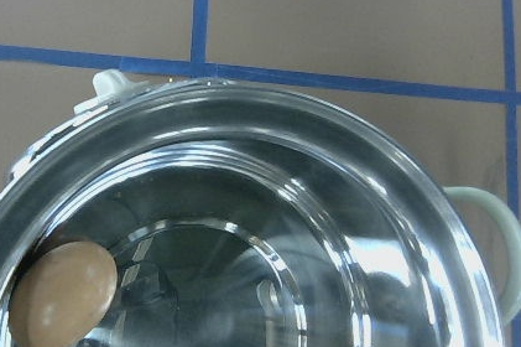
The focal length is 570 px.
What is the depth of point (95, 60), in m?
0.358
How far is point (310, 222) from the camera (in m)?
0.311
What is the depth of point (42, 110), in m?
0.348
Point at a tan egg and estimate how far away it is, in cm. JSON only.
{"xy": [63, 295], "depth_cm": 27.0}
